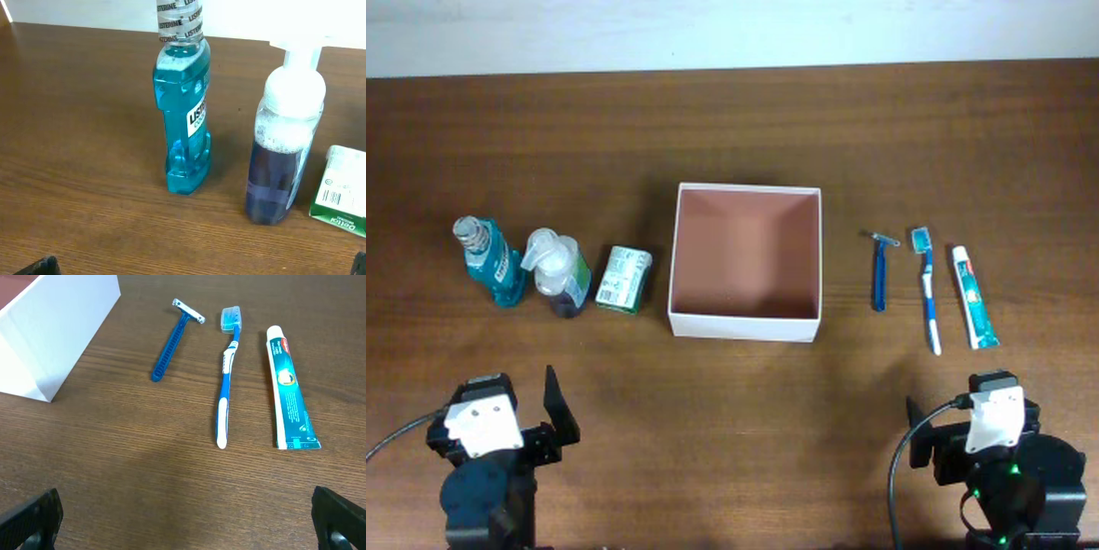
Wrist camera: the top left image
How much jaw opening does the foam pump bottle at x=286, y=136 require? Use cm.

Best guess: 4.3 centimeters.

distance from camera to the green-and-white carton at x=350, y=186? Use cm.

It's roughly 27.0 centimeters from the lens.

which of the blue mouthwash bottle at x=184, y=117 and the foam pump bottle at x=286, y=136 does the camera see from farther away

The blue mouthwash bottle is further away.

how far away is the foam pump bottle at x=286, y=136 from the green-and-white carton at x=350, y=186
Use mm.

It comes to 106 millimeters.

